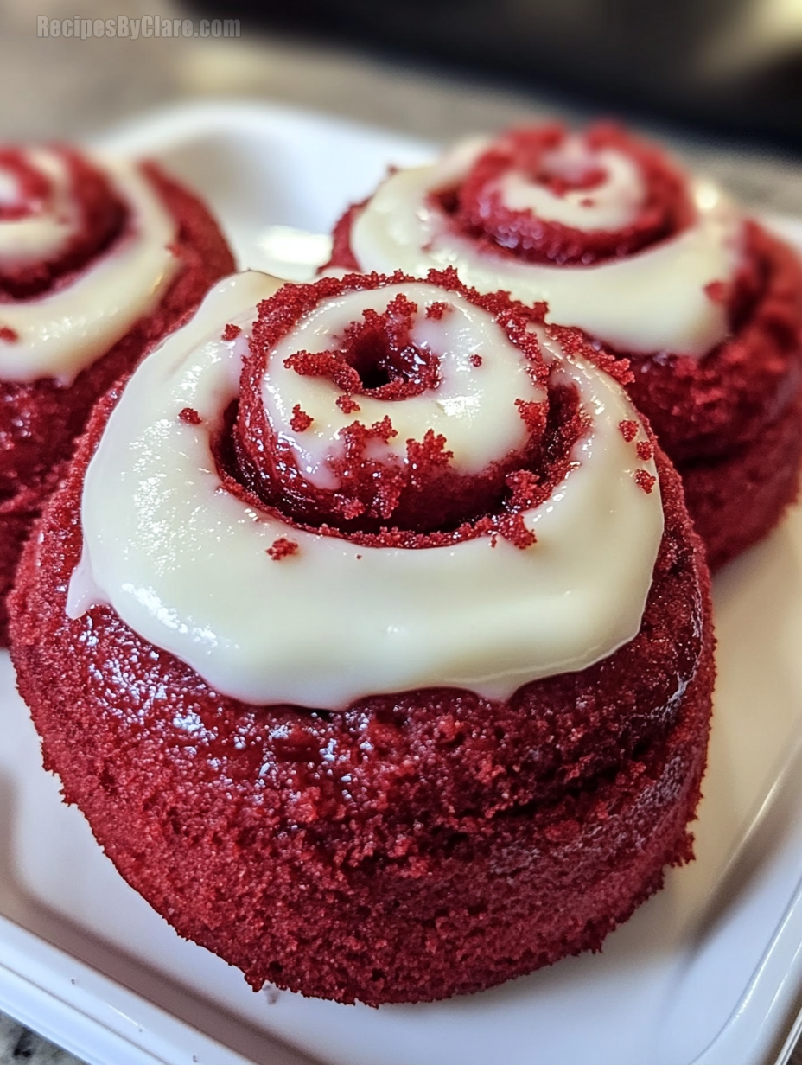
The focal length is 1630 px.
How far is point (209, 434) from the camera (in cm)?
20.2
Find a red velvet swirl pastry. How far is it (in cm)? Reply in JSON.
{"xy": [372, 639], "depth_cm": 18.5}
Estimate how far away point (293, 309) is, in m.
0.212
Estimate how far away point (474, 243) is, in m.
0.257
